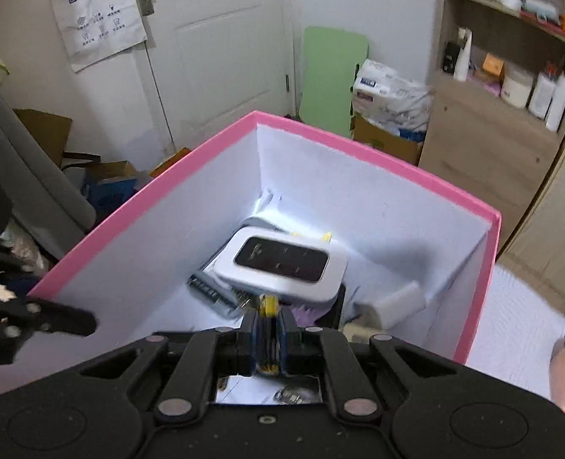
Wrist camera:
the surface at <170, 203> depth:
0.21 metres
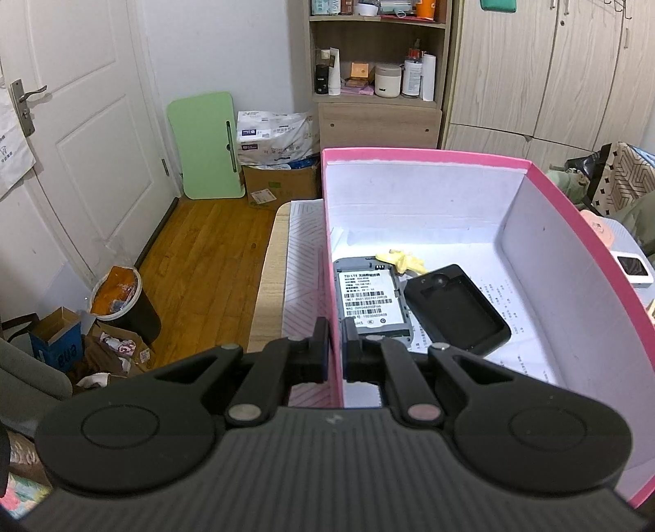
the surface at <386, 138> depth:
1.07 metres
